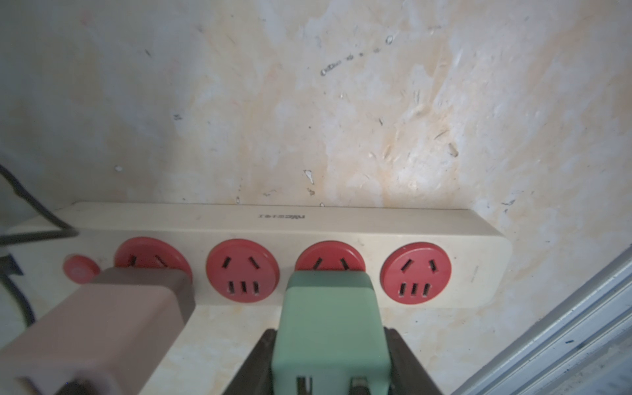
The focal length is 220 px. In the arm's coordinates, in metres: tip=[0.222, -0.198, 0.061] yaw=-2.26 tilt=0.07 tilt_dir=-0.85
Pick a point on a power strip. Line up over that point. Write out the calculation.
Power strip: pixel (341, 225)
Spot straight below the gripper: (322, 258)
Gap right in the image ≈ 0.010 m
Gap up in the image ≈ 0.034 m
Image right, in the arm's axes = (cos(yaw), sin(yaw)) = (cos(-2.26), sin(-2.26)) = (-0.636, -0.772)
Image up, in the arm's axes = (-sin(yaw), cos(yaw)) = (0.772, -0.636)
Move = gap right × image right + gap up × image up = 0.010 × (-0.636, -0.772) + 0.034 × (0.772, -0.636) = (0.020, -0.029) m
Goal = tip + move = (0.222, -0.198) + (0.020, -0.029) = (0.242, -0.227) m
Length of the move = √(0.020² + (-0.029)²) = 0.035 m
Lined up already (within 0.02 m)? 0.035 ≥ 0.02, so no
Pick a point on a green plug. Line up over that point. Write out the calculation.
Green plug: pixel (330, 318)
Spot straight below the gripper: (322, 258)
Gap right in the image ≈ 0.002 m
Gap up in the image ≈ 0.016 m, after correcting for the viewing angle (in raw pixels, the point is below the landing spot)
Image right, in the arm's axes = (cos(yaw), sin(yaw)) = (cos(-2.26), sin(-2.26)) = (-0.636, -0.772)
Image up, in the arm's axes = (-sin(yaw), cos(yaw)) = (0.772, -0.636)
Move = gap right × image right + gap up × image up = 0.002 × (-0.636, -0.772) + 0.016 × (0.772, -0.636) = (0.011, -0.012) m
Goal = tip + move = (0.222, -0.198) + (0.011, -0.012) = (0.233, -0.210) m
Length of the move = √(0.011² + (-0.012)²) = 0.016 m
Lined up already (within 0.02 m)? 0.016 < 0.02, so yes
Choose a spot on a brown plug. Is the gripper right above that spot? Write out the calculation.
Brown plug: pixel (113, 314)
Spot straight below the gripper: (322, 258)
Gap right in the image ≈ -0.082 m
Gap up in the image ≈ 0.015 m, after correcting for the viewing angle (in raw pixels, the point is below the landing spot)
Image right, in the arm's axes = (cos(yaw), sin(yaw)) = (cos(-2.26), sin(-2.26)) = (-0.636, -0.772)
Image up, in the arm's axes = (-sin(yaw), cos(yaw)) = (0.772, -0.636)
Move = gap right × image right + gap up × image up = -0.082 × (-0.636, -0.772) + 0.015 × (0.772, -0.636) = (0.064, 0.054) m
Goal = tip + move = (0.222, -0.198) + (0.064, 0.054) = (0.286, -0.144) m
Length of the move = √(0.064² + 0.054²) = 0.084 m
Lined up (within 0.02 m)? 0.084 ≥ 0.02, so no
